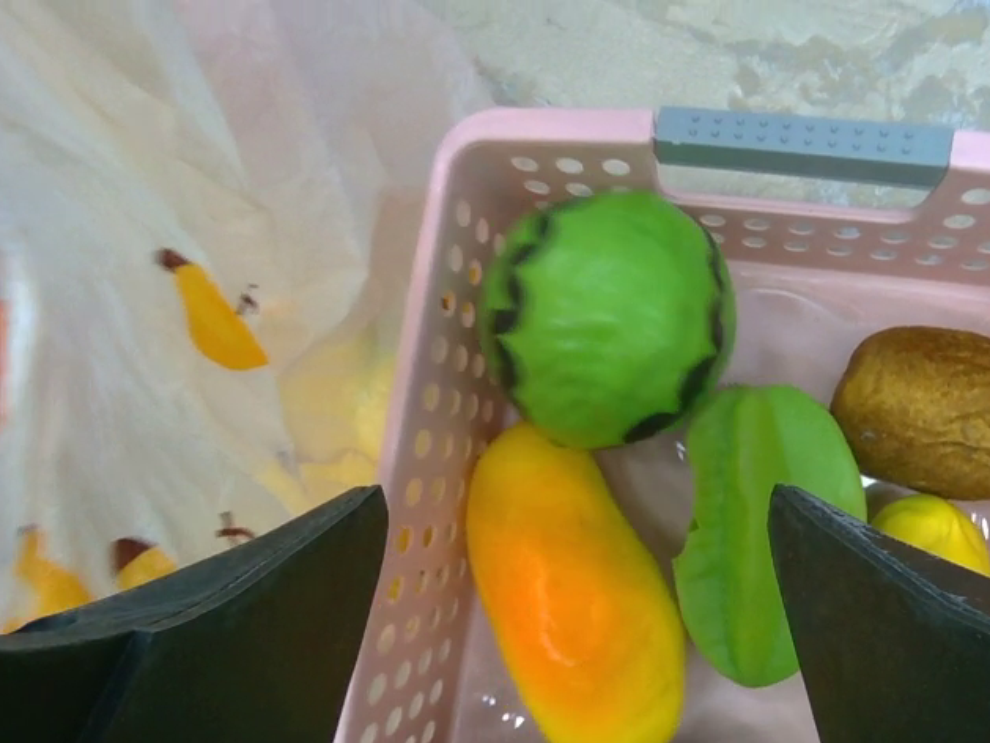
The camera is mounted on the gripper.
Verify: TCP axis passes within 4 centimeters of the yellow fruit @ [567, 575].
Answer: no
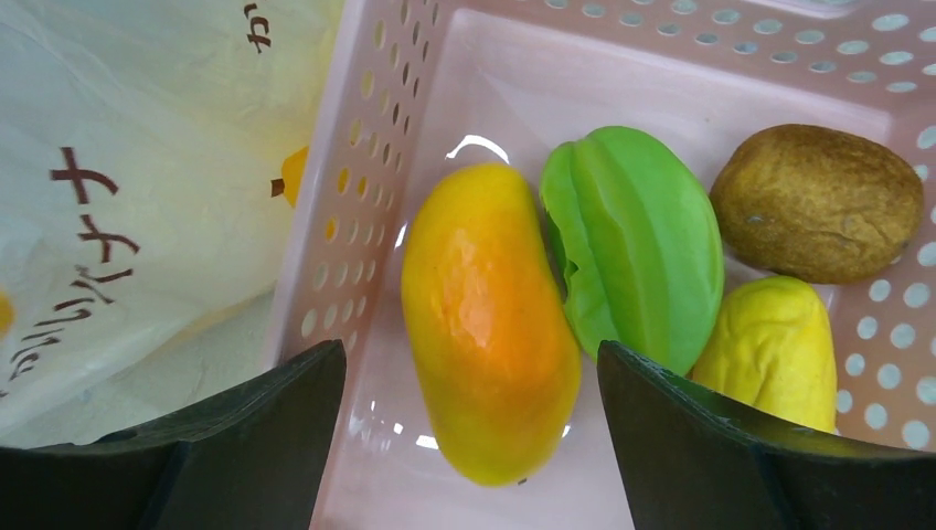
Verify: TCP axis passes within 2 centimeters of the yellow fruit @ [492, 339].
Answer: yes
